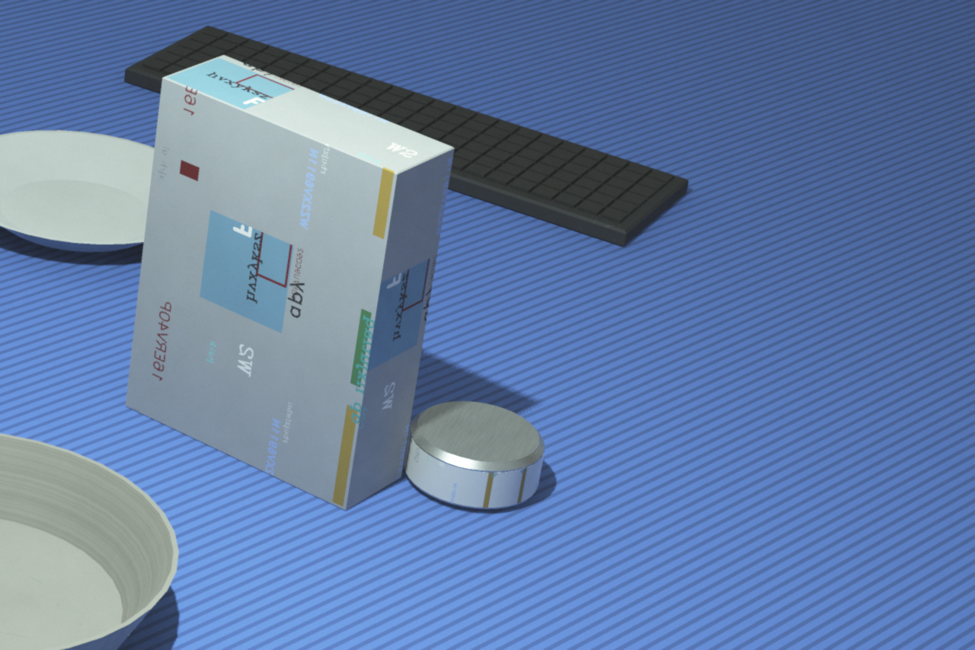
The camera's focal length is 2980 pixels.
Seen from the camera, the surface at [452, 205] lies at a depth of 224 cm.
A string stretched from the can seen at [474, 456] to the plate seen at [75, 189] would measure 47 cm.
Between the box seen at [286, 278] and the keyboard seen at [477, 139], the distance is 56 cm.
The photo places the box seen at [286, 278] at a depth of 178 cm.
